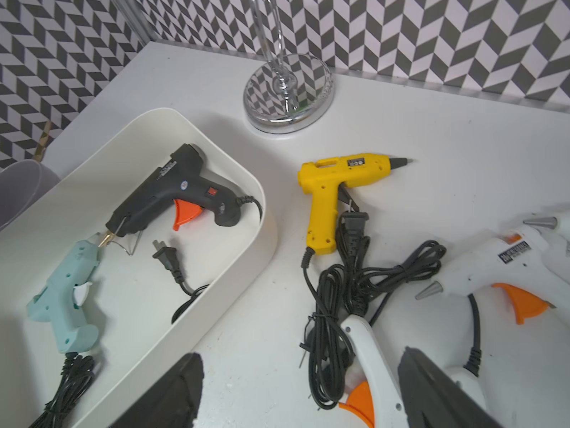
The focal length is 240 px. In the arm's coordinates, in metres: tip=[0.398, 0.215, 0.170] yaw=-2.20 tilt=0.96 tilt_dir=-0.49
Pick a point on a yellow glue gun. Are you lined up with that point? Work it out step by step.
Yellow glue gun: at (357, 170)
Where the gripper would land if lowered vertically: (315, 357)
Gap right in the picture ≈ 0.061 m
Gap up in the picture ≈ 0.183 m
Picture right, in the arm's axes = (cos(yaw), sin(yaw)) = (cos(-2.20), sin(-2.20)) = (-0.589, -0.808)
Picture up, in the arm's axes = (-sin(yaw), cos(yaw)) = (0.808, -0.589)
Move = gap right * picture right + gap up * picture up = 0.061 * (-0.589, -0.808) + 0.183 * (0.808, -0.589) = (0.112, -0.157) m
New position = tip + move = (0.398, 0.215) + (0.112, -0.157) = (0.510, 0.058) m
Length of the move = sqrt(0.112^2 + (-0.157)^2) = 0.193 m
Lined up (within 0.02 m)? 0.193 >= 0.02, so no
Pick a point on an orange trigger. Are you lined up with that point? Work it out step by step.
Orange trigger: at (190, 210)
Where the gripper would land if lowered vertically: (315, 357)
Gap right in the picture ≈ -0.151 m
Gap up in the picture ≈ 0.155 m
Picture right, in the arm's axes = (cos(yaw), sin(yaw)) = (cos(-2.20), sin(-2.20)) = (-0.589, -0.808)
Picture up, in the arm's axes = (-sin(yaw), cos(yaw)) = (0.808, -0.589)
Move = gap right * picture right + gap up * picture up = -0.151 * (-0.589, -0.808) + 0.155 * (0.808, -0.589) = (0.214, 0.031) m
New position = tip + move = (0.398, 0.215) + (0.214, 0.031) = (0.612, 0.246) m
Length of the move = sqrt(0.214^2 + 0.031^2) = 0.216 m
Lined up (within 0.02 m)? 0.216 >= 0.02, so no
